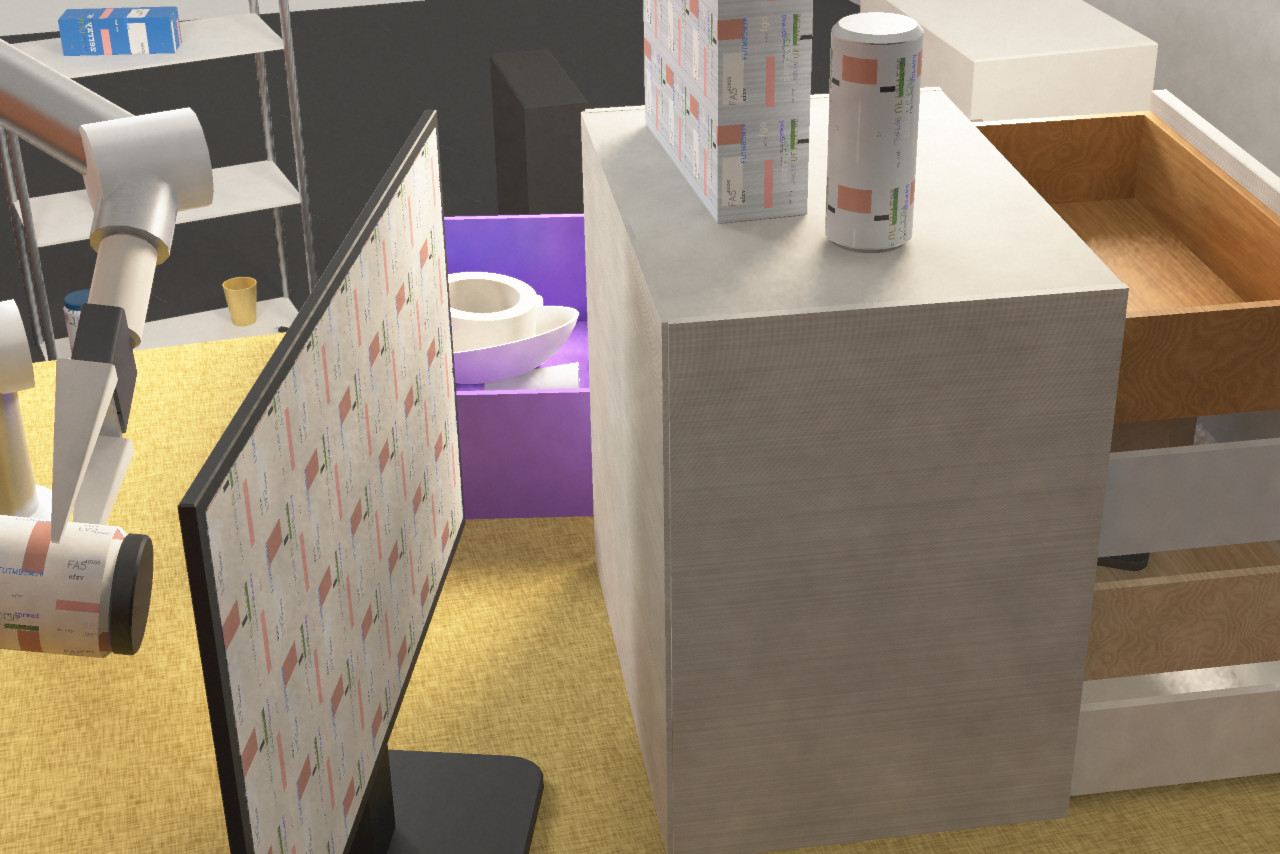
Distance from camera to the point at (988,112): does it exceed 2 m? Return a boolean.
true
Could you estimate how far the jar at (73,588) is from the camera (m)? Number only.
1.19
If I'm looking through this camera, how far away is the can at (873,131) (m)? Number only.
1.09
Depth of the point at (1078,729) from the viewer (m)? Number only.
1.24
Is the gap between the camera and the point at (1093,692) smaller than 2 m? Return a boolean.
true
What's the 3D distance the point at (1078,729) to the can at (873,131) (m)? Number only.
0.43
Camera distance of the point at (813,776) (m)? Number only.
1.21
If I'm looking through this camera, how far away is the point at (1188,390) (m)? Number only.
1.13
